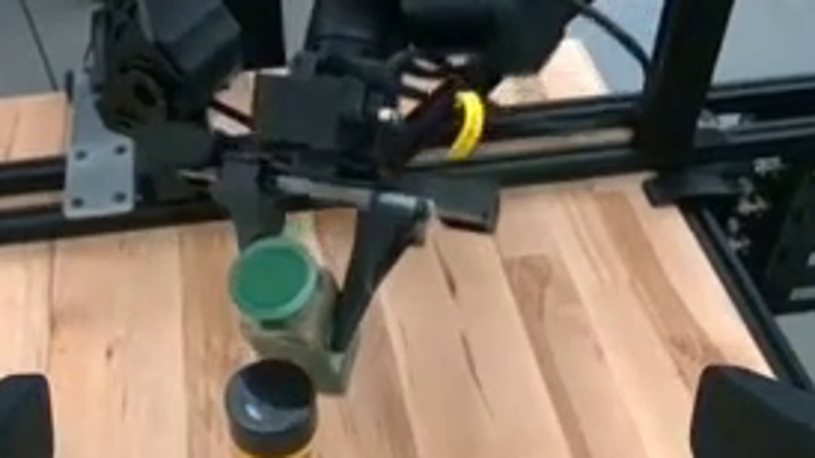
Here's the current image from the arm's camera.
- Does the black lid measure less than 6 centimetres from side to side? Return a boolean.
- True
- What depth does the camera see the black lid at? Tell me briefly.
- That's 46.7 centimetres.
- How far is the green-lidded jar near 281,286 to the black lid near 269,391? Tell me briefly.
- About 5.1 centimetres apart.
